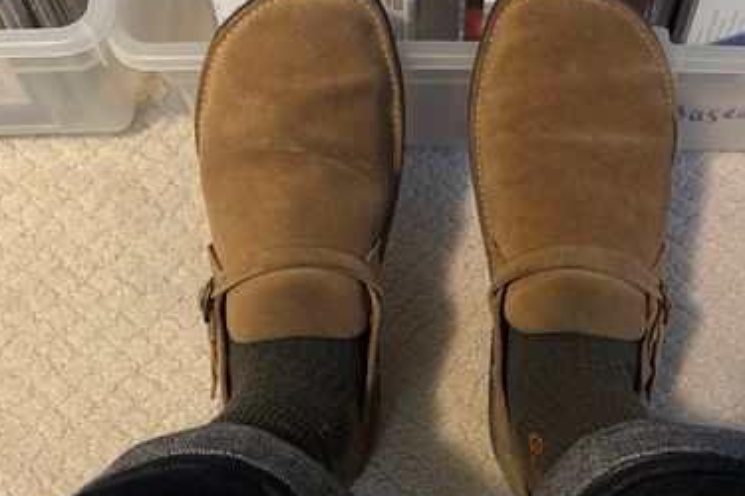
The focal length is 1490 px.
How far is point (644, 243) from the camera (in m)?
0.784
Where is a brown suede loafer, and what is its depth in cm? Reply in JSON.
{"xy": [569, 173], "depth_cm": 78.9}
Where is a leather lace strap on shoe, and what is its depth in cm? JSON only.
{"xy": [273, 266], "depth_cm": 75.9}
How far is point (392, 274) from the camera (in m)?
0.841
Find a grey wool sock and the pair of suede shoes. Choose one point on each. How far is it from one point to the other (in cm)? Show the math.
Grey wool sock: at (567, 391), depth ≈ 74.2 cm
Pair of suede shoes: at (350, 165), depth ≈ 79.0 cm
Difference across the image ≈ 16.2 cm
Depth difference = 79.0 − 74.2 = 4.8 cm
Distance = √(difference across the image² + depth difference²) = √(16.2² + 4.8²) = 16.9 cm
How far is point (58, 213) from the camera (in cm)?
84.8
